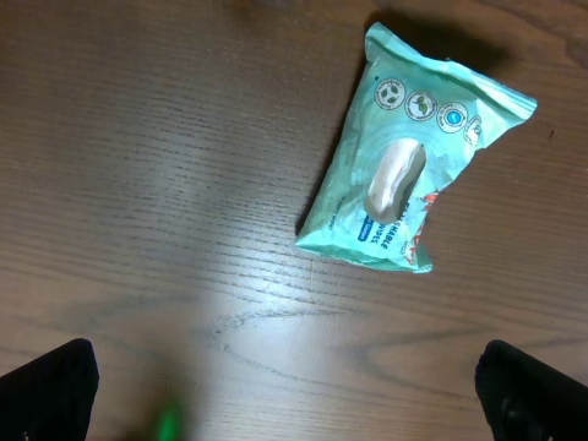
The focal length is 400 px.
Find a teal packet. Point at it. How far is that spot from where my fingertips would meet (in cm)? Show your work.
Where the fingertips would meet: pixel (282, 362), depth ~ 9.5 cm
Teal packet: pixel (431, 110), depth ~ 18.1 cm
Ahead = object depth - fingertip depth = 18.1 - 9.5 = 8.6 cm
Right of the fingertips ~ 6.7 cm
Down from the fingertips ~ -8.4 cm
Distance = sqrt(ahead**2 + right**2 + down**2) = sqrt(8.6**2 + 6.7**2 + (-8.4)**2) = 13.8 cm
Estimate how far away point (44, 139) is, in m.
0.217
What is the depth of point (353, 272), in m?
0.267
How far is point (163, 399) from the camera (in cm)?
32.2
